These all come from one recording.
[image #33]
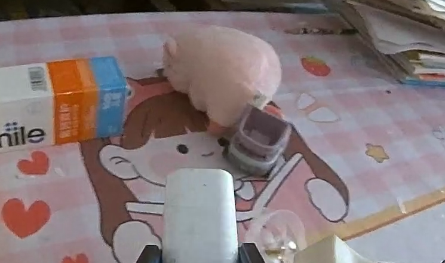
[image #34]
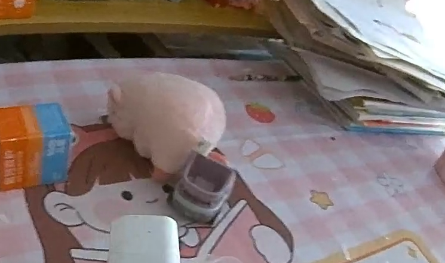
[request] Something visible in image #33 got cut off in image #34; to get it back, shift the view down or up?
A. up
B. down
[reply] B
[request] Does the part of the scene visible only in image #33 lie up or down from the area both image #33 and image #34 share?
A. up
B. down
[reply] B
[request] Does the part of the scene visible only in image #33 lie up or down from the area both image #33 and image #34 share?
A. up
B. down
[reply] B
